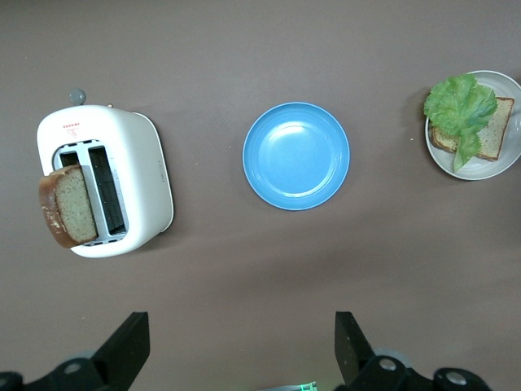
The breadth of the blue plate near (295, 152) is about 0.199 m.
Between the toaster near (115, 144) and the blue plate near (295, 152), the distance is 0.314 m.
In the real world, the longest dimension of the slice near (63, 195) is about 0.101 m.
